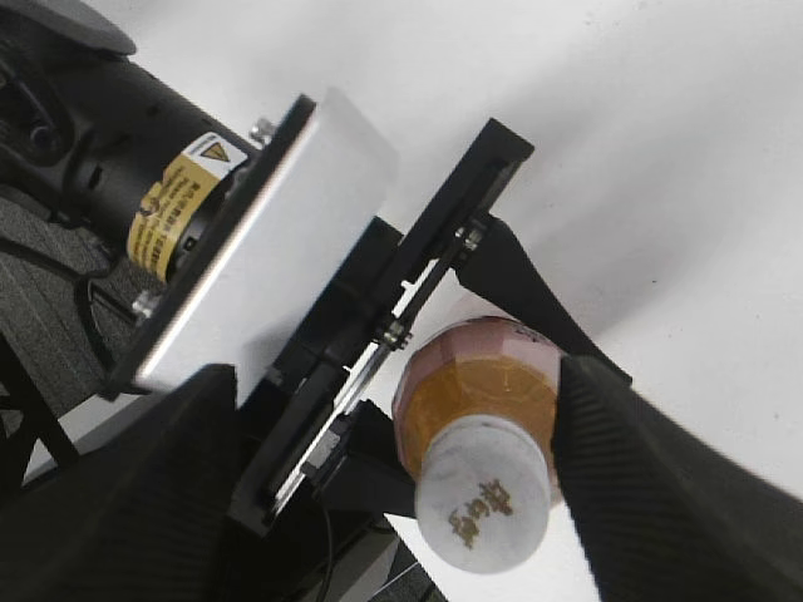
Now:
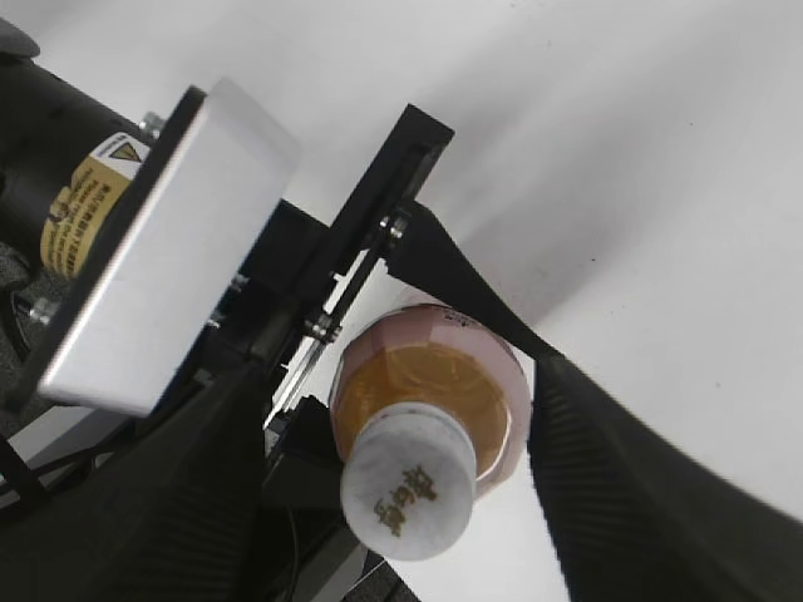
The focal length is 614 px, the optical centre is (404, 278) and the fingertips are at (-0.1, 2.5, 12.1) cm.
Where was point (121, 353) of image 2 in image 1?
[217, 348]
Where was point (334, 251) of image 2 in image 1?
[408, 260]
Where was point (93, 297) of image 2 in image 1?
[196, 293]
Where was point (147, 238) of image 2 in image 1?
[252, 240]
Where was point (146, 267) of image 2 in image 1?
[247, 268]
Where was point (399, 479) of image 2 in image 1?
[475, 492]
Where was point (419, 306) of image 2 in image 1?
[487, 319]
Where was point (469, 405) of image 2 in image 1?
[539, 421]
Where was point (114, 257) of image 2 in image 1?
[219, 256]
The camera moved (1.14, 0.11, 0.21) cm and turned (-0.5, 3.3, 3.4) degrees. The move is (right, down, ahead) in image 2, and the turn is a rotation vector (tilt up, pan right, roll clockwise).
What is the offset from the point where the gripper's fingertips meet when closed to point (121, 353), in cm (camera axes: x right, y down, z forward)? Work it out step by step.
Same point in image 1: (217, 348)
Lens distortion: small
Corrected for the turn = (217, 348) rotated by (0.5, -3.3, -3.4) degrees = (182, 356)
Shift in x = 182 - 121 = 61 px
Pixels from centre = 182 - 404 = -222 px
Depth = (focal length * move right - pixels from centre * move ahead) / shift = (614 * 1.14 - (-222) * 0.21) / 61 = (699.96 - (-46.62)) / 61 = 746.58 / 61 = 12.2 cm
Right of the camera = (x - centre x) * depth / focal length = (121 - 404) * 12.2 / 614 = -5.6 cm
Down from the camera = (y - centre y) * depth / focal length = (353 - 278) * 12.2 / 614 = 1.5 cm
From the fingertips = (right, down, depth) - fingertips = (-5.6, 1.5, 12.2) - (-0.1, 2.5, 12.1) = (-5.5, -1.0, 0.1) cm
Between the fingers? no
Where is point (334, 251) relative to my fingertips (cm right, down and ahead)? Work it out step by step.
Same point in image 1: (408, 260)
Lens distortion: small
Corrected for the turn = (408, 260) rotated by (0.5, -3.3, -3.4) degrees = (371, 255)
Shift in x = 371 - 334 = 37 px
Pixels from centre = 371 - 404 = -33 px
Depth = (focal length * move right - pixels from centre * move ahead) / shift = (614 * 1.14 - (-33) * 0.21) / 37 = (699.96 - (-6.93)) / 37 = 706.89 / 37 = 19.1 cm
Right of the camera = (x - centre x) * depth / focal length = (334 - 404) * 19.1 / 614 = -2.2 cm
Down from the camera = (y - centre y) * depth / focal length = (251 - 278) * 19.1 / 614 = -0.8 cm
From the fingertips = (right, down, depth) - fingertips = (-2.2, -0.8, 19.1) - (-0.1, 2.5, 12.1) = (-2.1, -3.3, 7.0) cm
Between the fingers? no
